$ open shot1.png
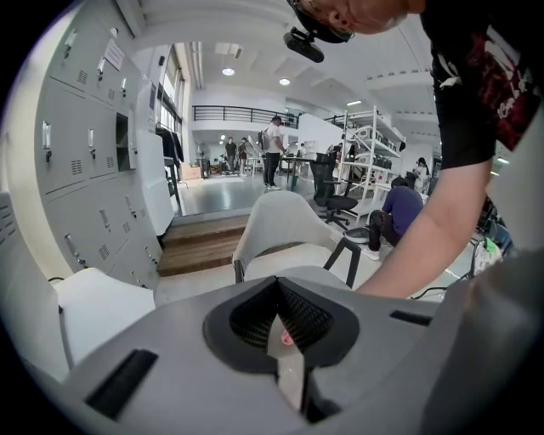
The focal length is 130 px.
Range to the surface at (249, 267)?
1.14 m
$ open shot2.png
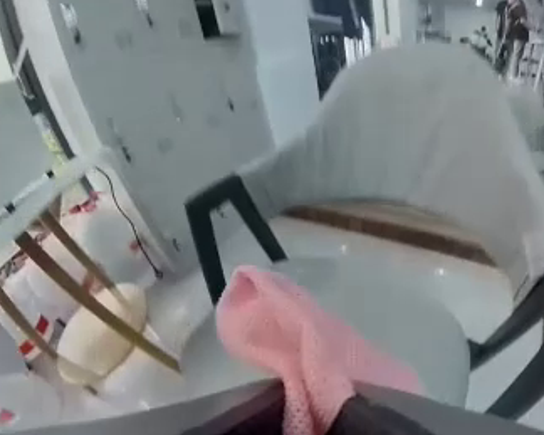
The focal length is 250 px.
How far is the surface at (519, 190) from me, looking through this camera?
0.22 m
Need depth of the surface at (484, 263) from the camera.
0.81 m
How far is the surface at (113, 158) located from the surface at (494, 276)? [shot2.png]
1.56 m
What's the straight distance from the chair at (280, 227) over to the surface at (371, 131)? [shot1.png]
2.25 m
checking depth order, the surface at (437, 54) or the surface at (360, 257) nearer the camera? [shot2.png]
the surface at (437, 54)
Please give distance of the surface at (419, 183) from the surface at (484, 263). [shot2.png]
0.79 m
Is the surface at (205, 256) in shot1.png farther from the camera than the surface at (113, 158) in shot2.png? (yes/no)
yes
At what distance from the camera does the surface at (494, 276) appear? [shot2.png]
0.76 m
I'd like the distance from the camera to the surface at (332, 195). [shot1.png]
1.83 m
